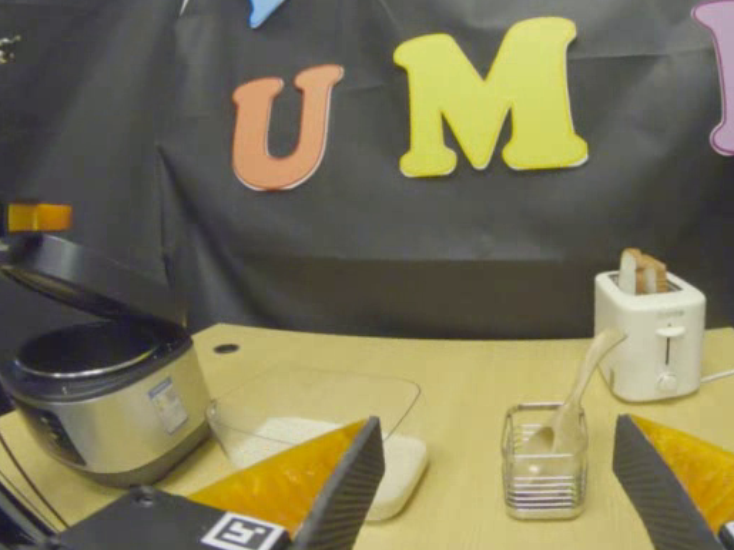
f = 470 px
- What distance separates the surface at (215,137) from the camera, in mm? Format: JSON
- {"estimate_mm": 1113}
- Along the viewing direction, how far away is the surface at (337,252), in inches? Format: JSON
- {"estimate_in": 38.6}
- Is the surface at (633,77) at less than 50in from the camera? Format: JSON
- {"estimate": true}
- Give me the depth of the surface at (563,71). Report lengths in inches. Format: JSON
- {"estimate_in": 26.6}
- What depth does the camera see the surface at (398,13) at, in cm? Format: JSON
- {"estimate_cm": 82.9}
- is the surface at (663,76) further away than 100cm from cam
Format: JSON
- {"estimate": false}
